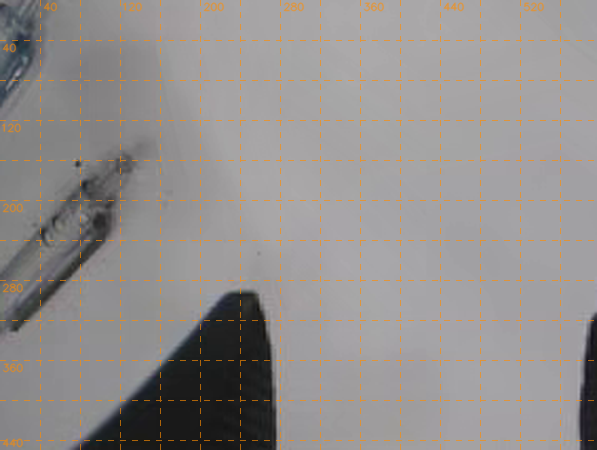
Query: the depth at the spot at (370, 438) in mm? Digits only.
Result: 312
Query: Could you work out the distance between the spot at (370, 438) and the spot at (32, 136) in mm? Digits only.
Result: 132
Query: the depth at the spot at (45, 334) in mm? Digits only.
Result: 326
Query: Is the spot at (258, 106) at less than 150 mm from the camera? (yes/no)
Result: No.
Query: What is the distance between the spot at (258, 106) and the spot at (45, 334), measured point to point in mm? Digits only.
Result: 94
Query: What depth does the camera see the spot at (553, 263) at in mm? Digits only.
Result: 291
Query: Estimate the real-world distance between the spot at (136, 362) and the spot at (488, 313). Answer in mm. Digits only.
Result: 105
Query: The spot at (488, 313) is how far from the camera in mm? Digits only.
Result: 298
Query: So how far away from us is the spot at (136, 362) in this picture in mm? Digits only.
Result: 322
